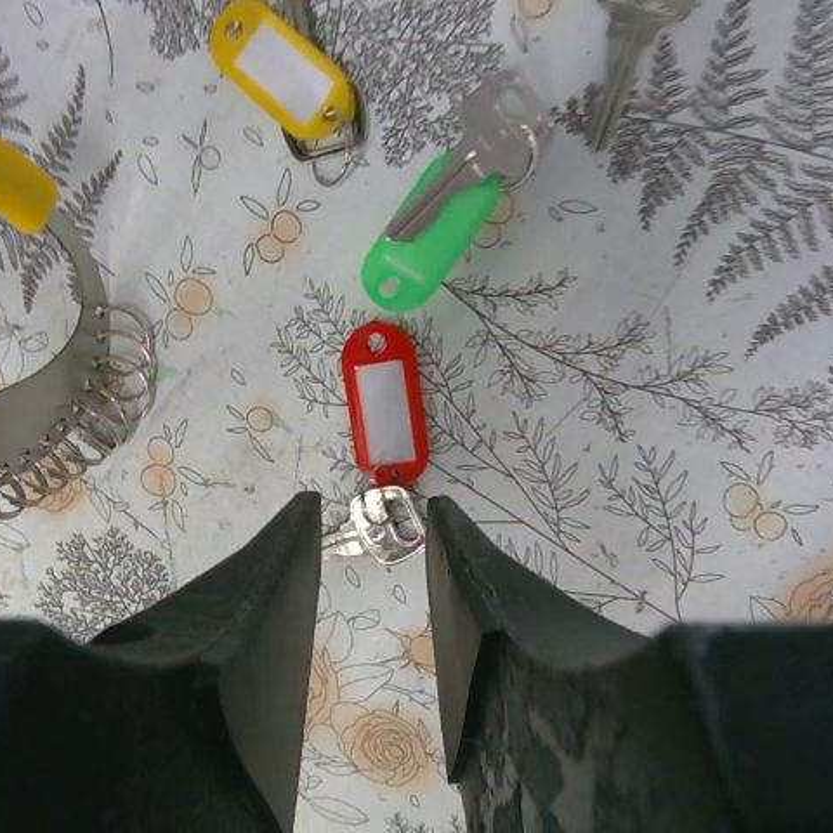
Between the green tag @ (401, 269) and the yellow tag @ (278, 68), the one closer to the gripper's fingertips is the green tag.
Toward the red-tagged key, the yellow tag @ (278, 68) must move in the image in this vertical direction: down.
